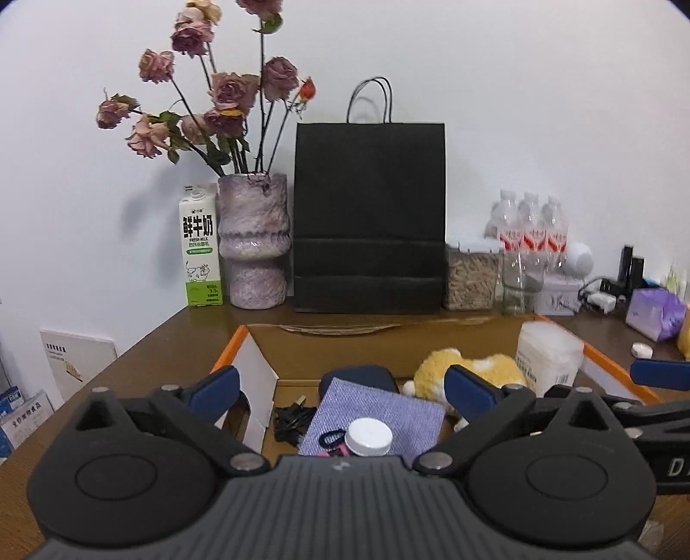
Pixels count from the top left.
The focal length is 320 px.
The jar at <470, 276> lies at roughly 21.4 inches from the camera.
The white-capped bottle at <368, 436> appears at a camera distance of 7.4 inches.
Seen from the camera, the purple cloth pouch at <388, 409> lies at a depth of 9.3 inches.
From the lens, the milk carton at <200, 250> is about 22.4 inches away.
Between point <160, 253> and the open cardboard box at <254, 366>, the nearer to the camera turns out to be the open cardboard box at <254, 366>.
